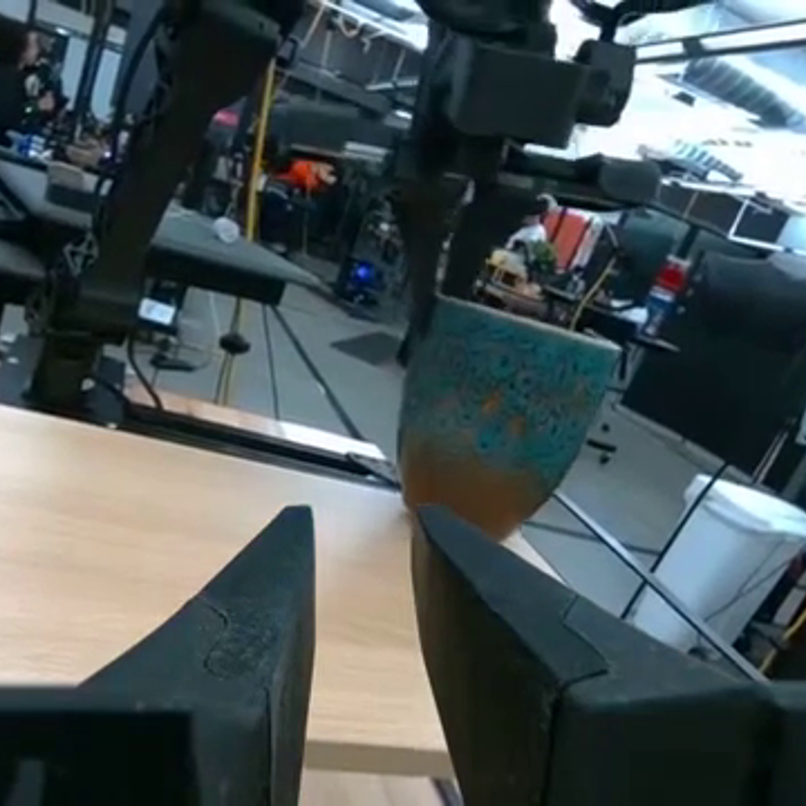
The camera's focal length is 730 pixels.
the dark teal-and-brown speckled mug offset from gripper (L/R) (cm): right by 8.5
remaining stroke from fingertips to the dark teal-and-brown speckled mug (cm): 22.6
